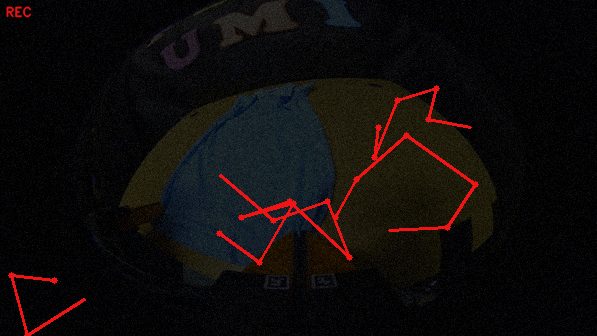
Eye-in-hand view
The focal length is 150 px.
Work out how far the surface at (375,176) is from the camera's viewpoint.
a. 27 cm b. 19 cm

b

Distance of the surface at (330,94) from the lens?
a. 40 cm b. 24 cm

a

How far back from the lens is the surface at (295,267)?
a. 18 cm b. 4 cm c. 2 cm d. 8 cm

d

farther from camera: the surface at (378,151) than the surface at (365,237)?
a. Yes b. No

a

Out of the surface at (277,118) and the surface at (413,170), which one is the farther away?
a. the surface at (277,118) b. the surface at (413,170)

a

